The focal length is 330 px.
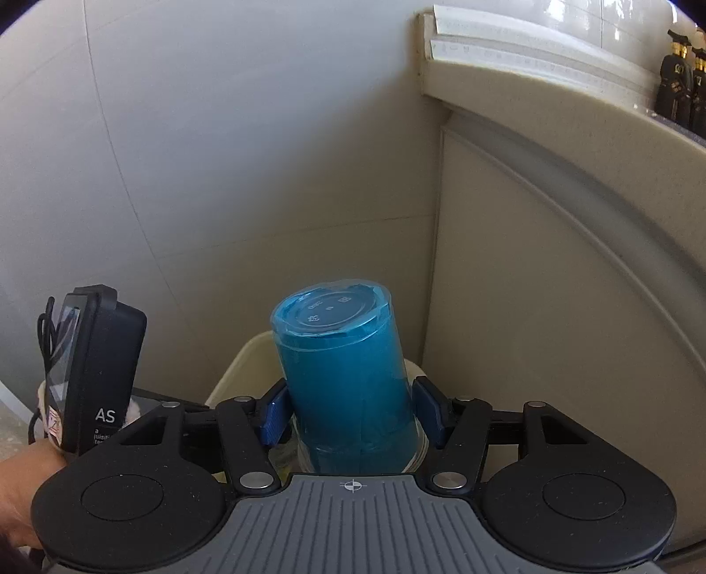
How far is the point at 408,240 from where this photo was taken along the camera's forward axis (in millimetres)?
407

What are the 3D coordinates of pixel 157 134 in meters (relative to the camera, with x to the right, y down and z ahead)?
(-0.202, -0.172, 0.260)

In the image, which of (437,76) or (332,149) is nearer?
(437,76)

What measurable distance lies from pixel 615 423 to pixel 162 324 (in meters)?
0.511

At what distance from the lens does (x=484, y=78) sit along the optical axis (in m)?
0.188

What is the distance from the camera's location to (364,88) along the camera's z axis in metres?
0.276

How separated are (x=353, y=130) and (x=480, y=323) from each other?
0.799ft

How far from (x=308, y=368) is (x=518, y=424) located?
6.7 cm

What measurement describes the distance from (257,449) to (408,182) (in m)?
0.342

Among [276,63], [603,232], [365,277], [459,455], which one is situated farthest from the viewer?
[365,277]

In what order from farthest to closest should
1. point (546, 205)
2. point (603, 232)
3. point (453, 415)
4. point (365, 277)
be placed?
point (365, 277)
point (546, 205)
point (603, 232)
point (453, 415)

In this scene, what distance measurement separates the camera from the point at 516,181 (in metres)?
0.222

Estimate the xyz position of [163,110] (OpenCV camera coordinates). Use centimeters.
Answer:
(-19.1, -19.1, 24.6)

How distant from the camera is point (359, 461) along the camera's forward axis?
110mm

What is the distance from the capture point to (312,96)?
273mm

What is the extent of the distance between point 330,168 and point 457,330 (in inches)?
9.80

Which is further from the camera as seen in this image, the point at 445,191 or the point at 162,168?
the point at 445,191

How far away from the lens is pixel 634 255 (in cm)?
12.4

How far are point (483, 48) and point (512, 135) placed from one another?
0.129m

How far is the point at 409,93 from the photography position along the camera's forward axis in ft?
0.934

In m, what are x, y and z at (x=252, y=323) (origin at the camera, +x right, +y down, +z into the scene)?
(-0.143, 0.027, 0.444)

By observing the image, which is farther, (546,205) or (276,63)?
(276,63)

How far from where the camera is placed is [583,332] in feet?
0.584
